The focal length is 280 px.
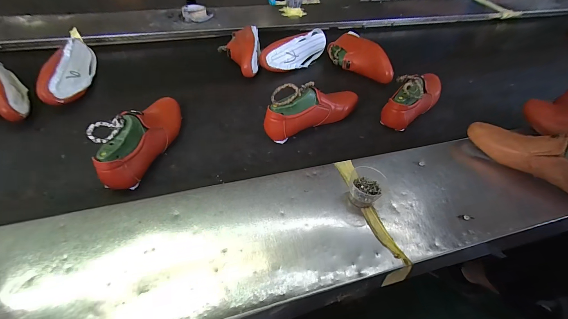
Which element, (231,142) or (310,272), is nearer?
(310,272)

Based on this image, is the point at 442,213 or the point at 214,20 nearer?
the point at 442,213

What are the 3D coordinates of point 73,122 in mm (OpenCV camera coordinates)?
(-494, -88, 659)

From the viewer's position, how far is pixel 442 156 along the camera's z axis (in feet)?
1.987

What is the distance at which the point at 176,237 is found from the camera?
436 millimetres

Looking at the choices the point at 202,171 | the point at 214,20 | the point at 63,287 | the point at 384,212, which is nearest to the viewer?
the point at 63,287

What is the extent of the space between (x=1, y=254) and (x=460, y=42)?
164.7 centimetres

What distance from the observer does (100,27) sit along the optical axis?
0.995 meters

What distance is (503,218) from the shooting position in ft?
1.706

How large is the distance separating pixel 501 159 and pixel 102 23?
4.171ft

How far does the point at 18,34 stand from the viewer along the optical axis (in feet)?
2.932

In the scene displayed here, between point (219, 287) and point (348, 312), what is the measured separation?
74.4 cm

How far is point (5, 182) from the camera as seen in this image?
0.540m

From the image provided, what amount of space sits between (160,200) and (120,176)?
10.1 centimetres

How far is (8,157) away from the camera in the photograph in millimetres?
584

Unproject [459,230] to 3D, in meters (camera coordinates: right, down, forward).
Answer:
(0.300, 0.121, 0.480)

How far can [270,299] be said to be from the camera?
0.381 m

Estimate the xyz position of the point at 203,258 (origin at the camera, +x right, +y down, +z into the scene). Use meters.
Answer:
(-0.120, 0.149, 0.422)

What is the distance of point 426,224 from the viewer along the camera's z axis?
480mm

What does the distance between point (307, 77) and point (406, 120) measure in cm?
33.8

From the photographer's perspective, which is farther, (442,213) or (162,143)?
(162,143)

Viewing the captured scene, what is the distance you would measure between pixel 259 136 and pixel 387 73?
0.426 metres

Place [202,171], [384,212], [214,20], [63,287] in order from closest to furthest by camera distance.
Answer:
[63,287] → [384,212] → [202,171] → [214,20]
